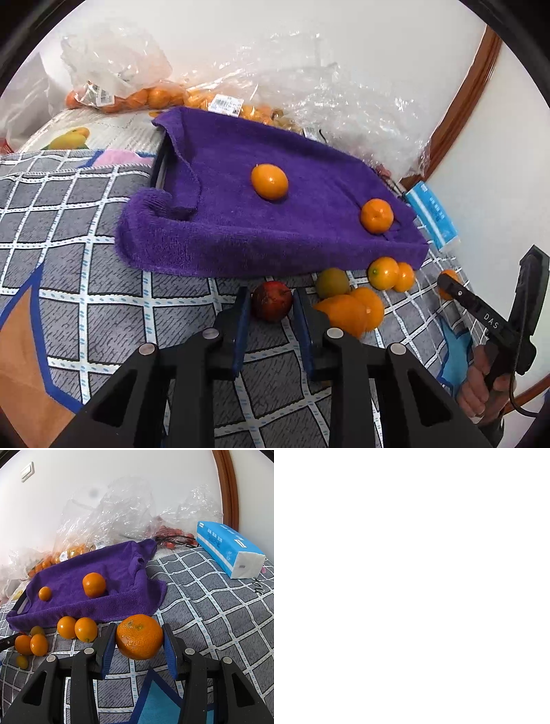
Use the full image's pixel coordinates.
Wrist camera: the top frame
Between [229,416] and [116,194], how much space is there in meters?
0.170

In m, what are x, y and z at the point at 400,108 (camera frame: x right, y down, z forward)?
(0.205, -0.208, 0.243)

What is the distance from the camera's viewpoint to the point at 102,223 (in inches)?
4.39

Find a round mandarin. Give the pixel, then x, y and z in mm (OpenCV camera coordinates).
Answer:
(376, 216), at (125, -27, 229)

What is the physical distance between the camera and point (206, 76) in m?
0.279

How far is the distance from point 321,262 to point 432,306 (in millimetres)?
203

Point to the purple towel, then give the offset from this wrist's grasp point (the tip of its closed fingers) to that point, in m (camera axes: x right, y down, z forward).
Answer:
[275,214], offset (0.004, -0.058, 0.061)

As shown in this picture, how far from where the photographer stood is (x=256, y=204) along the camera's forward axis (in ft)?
0.622

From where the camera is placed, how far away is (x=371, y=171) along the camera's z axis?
1.102ft

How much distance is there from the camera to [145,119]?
22.9 centimetres

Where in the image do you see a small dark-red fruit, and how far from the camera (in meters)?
(272,301), 0.112 meters

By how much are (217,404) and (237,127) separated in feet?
0.941

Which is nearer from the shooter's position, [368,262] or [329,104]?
[368,262]

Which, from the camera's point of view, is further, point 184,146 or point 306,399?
point 184,146

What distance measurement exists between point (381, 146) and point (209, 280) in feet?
1.329

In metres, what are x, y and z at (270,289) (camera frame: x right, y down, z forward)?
(-0.001, 0.028, 0.116)

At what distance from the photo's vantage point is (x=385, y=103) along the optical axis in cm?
26.4

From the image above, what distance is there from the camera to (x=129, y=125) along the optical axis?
208mm

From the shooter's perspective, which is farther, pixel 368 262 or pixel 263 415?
pixel 368 262

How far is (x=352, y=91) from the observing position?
29.7 cm

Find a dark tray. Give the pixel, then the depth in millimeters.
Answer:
[161, 164], 148 millimeters
